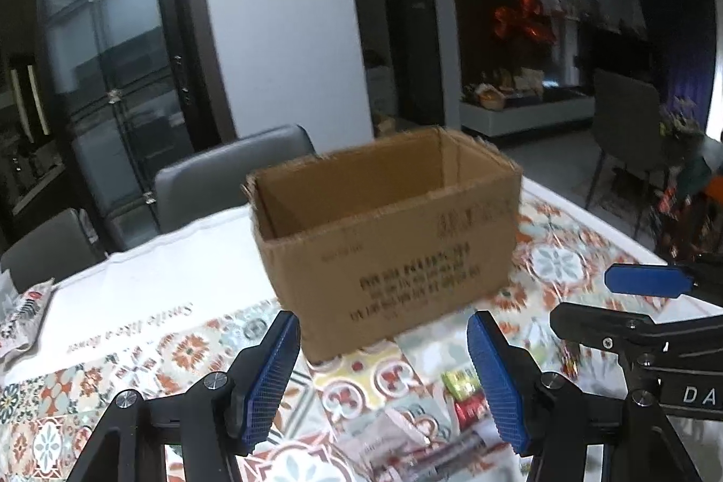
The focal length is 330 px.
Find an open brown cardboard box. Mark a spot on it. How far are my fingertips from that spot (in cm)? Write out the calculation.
Where the fingertips would meet: pixel (383, 318), depth: about 13.1 cm
Open brown cardboard box: pixel (388, 238), depth: about 24.9 cm
Ahead = object depth - fingertip depth = 24.9 - 13.1 = 11.8 cm
Right of the fingertips: about 0.4 cm
Down from the fingertips: about -3.0 cm
Distance = sqrt(ahead^2 + right^2 + down^2) = sqrt(11.8^2 + 0.4^2 + (-3.0)^2) = 12.2 cm
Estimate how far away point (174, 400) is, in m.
0.071
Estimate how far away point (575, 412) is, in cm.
6.4
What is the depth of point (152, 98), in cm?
105.6
